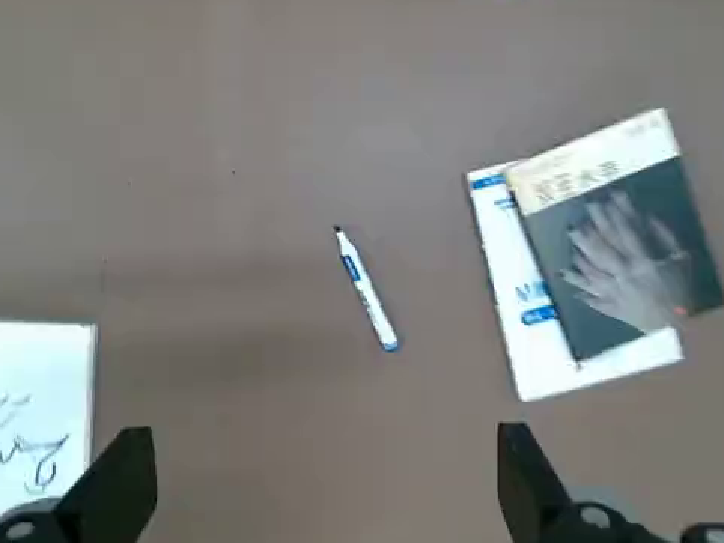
Prompt: Check whether the notebook at 610,217 measures more than 8 inches from side to side.
Response: No.

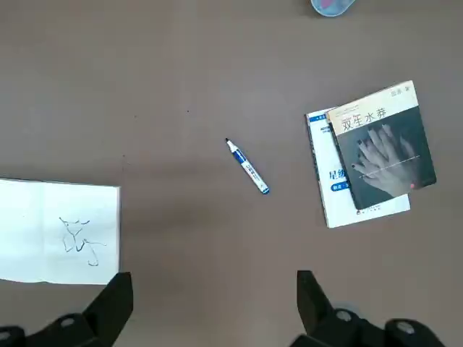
Prompt: Check whether the page at 81,213 measures more than 3 inches from side to side.
Response: Yes.

